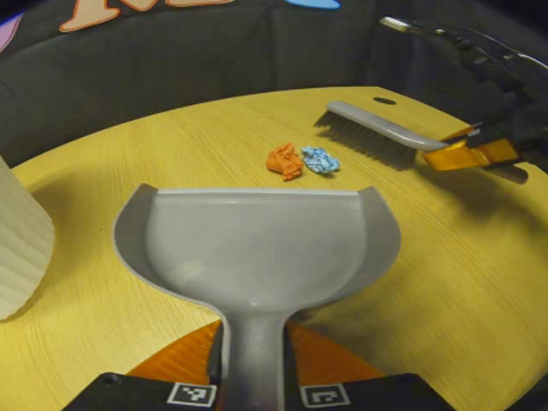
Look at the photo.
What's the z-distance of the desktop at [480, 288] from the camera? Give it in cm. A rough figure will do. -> Around 19 cm.
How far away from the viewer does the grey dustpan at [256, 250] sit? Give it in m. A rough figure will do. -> Around 0.20 m.
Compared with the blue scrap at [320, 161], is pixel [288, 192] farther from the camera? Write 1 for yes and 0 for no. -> 0
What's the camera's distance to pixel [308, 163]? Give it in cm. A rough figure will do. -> Around 33 cm.
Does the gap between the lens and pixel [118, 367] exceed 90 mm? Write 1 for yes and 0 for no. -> 1
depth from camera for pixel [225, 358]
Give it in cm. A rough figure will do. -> Around 10 cm.
